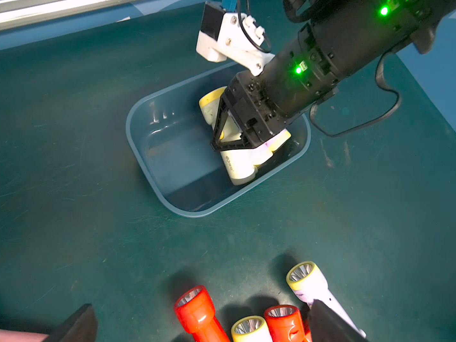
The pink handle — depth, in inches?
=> 8.5 inches.
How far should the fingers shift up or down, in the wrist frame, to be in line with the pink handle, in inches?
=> Down 5.8 inches.
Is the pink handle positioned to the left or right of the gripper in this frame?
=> Left.
